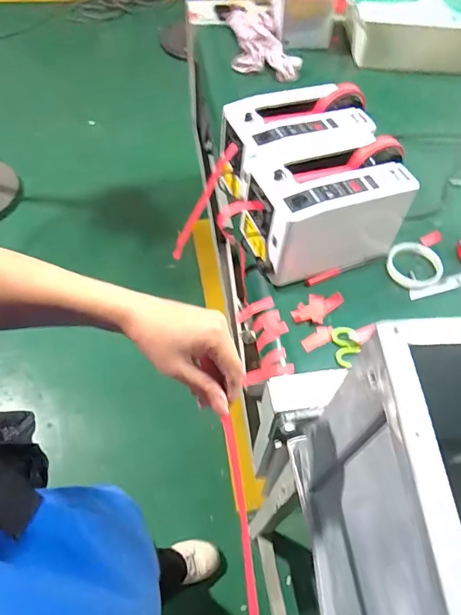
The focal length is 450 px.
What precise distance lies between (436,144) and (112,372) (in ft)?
3.61

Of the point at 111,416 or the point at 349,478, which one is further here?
the point at 111,416

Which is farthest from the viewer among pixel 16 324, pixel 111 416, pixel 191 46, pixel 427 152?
pixel 111 416

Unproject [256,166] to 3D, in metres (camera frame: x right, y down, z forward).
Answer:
(0.039, -0.204, 0.646)

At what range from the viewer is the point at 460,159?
0.85 meters

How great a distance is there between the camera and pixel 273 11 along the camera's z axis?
1.12m

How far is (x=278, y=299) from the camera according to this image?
0.68m

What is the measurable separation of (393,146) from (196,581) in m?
1.04

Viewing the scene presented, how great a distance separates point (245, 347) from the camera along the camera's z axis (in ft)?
3.18

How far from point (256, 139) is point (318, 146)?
92mm

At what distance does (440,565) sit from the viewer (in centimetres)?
22.5

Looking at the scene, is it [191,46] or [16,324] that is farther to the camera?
[191,46]

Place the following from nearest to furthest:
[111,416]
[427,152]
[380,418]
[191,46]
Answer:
[380,418] < [427,152] < [191,46] < [111,416]

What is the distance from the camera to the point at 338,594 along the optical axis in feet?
1.42

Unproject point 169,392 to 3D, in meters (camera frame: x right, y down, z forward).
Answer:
(-0.196, 0.273, 1.442)

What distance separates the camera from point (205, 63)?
125.3 centimetres

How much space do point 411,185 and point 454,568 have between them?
1.730 ft

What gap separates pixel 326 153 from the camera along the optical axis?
0.66 metres

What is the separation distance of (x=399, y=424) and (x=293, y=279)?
435 millimetres

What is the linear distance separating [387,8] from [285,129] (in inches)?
24.20

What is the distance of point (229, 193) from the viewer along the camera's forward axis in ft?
2.58

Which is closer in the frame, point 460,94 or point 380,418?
point 380,418

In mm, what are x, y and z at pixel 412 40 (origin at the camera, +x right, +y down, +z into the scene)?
(434, -634, 1051)
